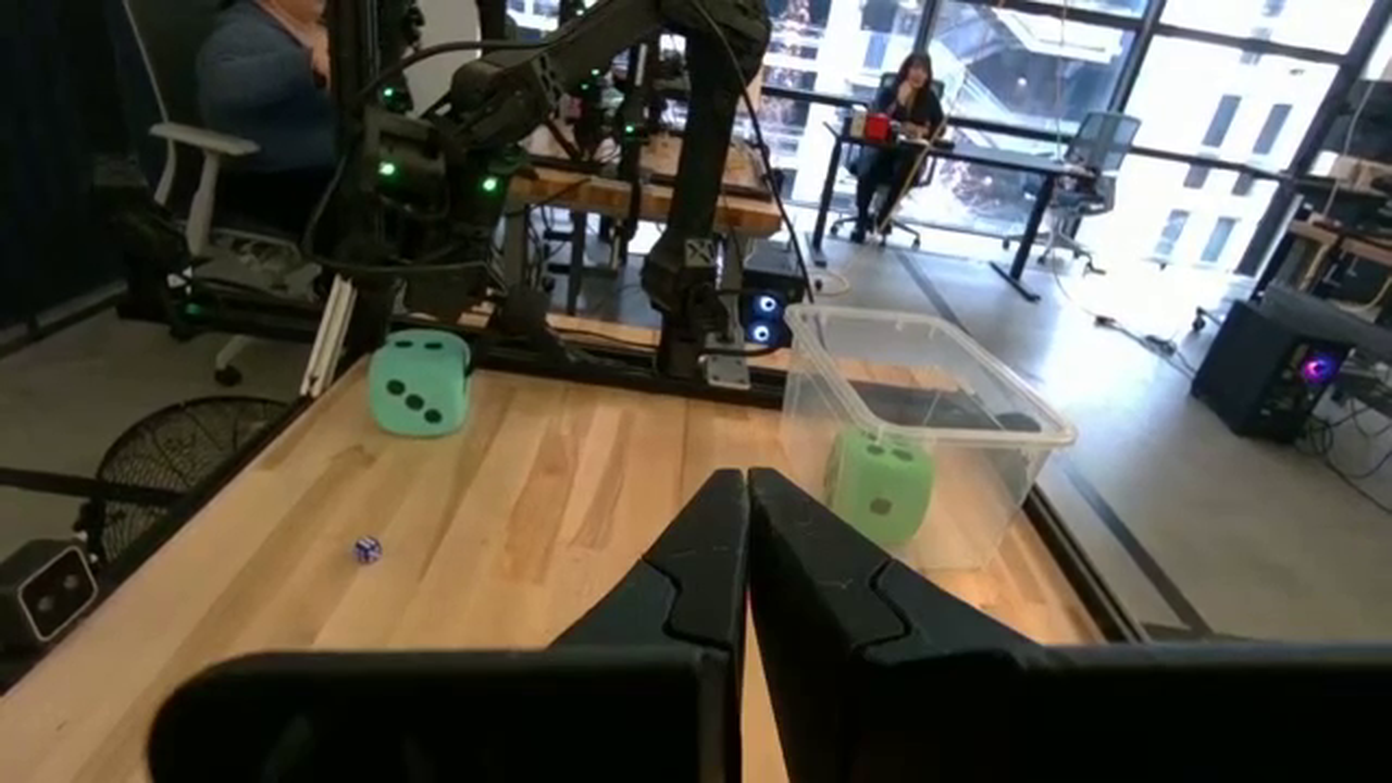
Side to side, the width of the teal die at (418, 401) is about 3 in.
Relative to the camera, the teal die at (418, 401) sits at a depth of 26 in.
